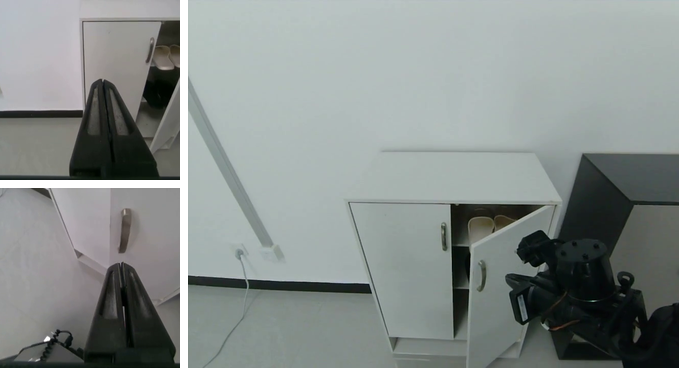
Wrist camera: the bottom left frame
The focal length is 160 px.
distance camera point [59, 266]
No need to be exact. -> Estimated at 38 inches.
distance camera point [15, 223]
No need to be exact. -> Estimated at 45 inches.
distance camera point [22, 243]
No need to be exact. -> Estimated at 42 inches.
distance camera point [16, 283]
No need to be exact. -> Estimated at 39 inches.
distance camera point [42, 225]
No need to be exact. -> Estimated at 43 inches.
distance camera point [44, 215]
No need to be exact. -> Estimated at 44 inches.
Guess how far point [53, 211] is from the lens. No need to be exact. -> Roughly 44 inches.
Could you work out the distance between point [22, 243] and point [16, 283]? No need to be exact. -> approx 10 inches
